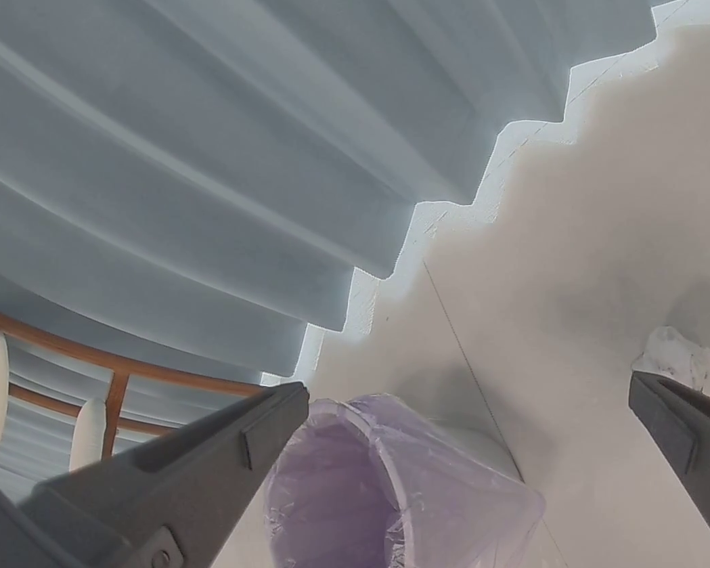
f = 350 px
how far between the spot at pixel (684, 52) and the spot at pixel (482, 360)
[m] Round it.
Straight line: 0.60 m.
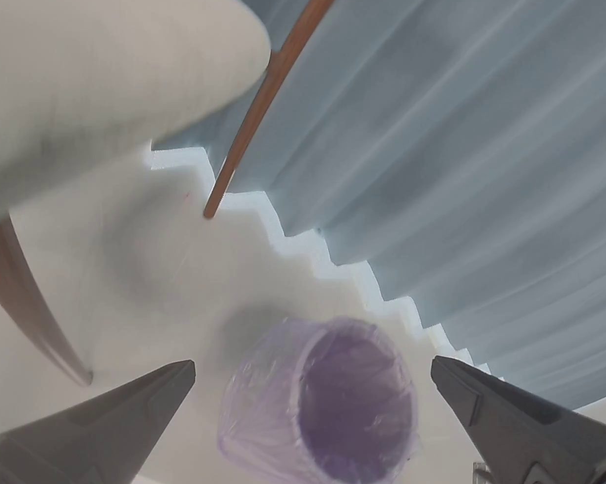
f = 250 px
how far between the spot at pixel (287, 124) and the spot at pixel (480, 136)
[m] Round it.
Straight line: 0.38 m.
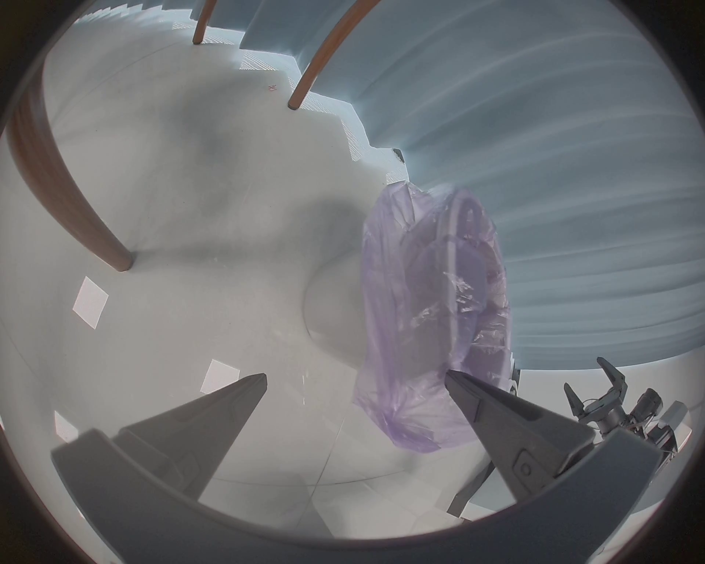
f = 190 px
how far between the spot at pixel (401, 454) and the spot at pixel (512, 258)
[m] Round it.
Straight line: 0.71 m.
